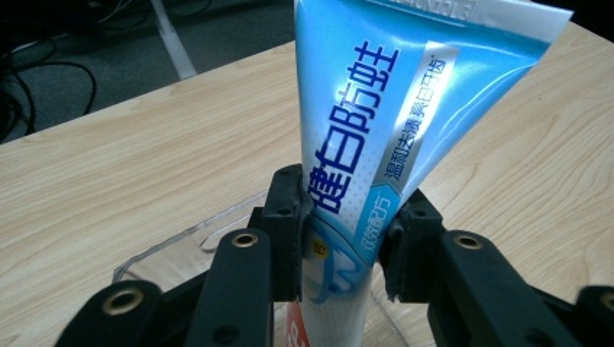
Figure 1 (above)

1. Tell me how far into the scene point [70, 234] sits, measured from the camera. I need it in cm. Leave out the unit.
23.0
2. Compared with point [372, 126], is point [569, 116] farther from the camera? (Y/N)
Y
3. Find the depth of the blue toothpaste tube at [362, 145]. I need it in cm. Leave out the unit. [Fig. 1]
7.8
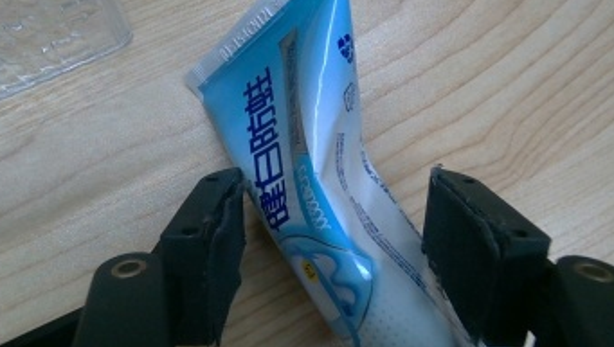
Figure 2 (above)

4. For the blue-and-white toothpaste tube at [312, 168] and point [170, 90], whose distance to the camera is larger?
point [170, 90]
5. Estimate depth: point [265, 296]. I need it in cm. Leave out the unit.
11.2
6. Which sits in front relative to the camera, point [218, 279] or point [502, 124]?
point [218, 279]
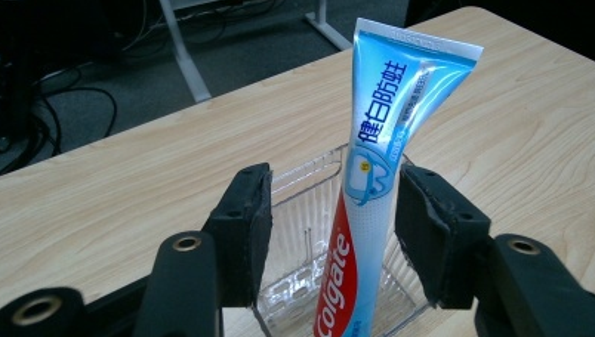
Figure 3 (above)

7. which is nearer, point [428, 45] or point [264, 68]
point [428, 45]
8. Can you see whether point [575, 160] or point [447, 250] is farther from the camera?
point [575, 160]
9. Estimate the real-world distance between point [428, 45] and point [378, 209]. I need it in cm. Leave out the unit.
7.9
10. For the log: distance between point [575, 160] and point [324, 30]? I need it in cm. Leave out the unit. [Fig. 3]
152.5
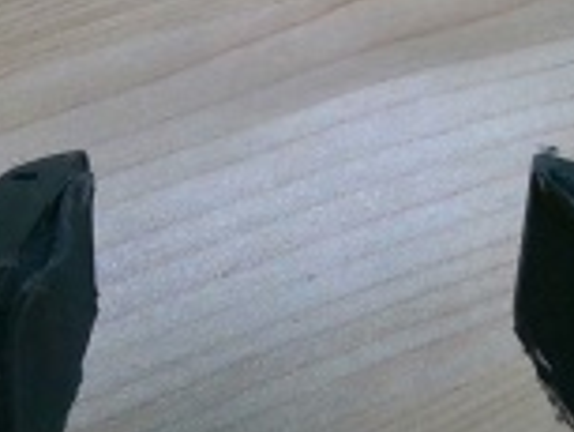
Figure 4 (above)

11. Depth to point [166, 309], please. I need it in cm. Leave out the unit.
14.0
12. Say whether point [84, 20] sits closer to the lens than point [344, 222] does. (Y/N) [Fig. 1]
N
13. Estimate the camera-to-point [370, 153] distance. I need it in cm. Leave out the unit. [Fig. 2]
12.6
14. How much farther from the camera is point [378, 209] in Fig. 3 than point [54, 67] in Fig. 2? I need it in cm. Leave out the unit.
3.8
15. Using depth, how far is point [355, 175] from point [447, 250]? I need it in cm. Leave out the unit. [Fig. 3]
8.5
